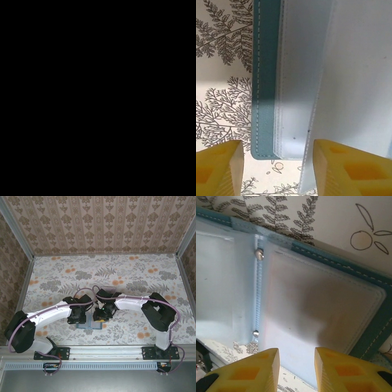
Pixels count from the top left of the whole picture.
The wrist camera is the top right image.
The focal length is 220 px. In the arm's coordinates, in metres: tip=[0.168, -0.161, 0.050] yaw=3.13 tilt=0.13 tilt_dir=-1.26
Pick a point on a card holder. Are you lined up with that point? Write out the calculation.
Card holder: pixel (263, 57)
Where the gripper would land: (280, 113)
Error right in the picture ≈ -0.008 m
Error up in the picture ≈ 0.033 m
Picture right, in the arm's axes = (cos(yaw), sin(yaw)) = (cos(3.13), sin(3.13)) = (-1.000, 0.012)
Picture up, in the arm's axes = (-sin(yaw), cos(yaw)) = (-0.012, -1.000)
Move = error right * picture right + error up * picture up = -0.008 * (-1.000, 0.012) + 0.033 * (-0.012, -1.000) = (0.008, -0.033) m
Target = tip + move = (0.168, -0.161) + (0.008, -0.033) = (0.176, -0.194) m
Length of the move = sqrt(0.008^2 + (-0.033)^2) = 0.034 m
Lined up (within 0.02 m)? 0.034 >= 0.02, so no
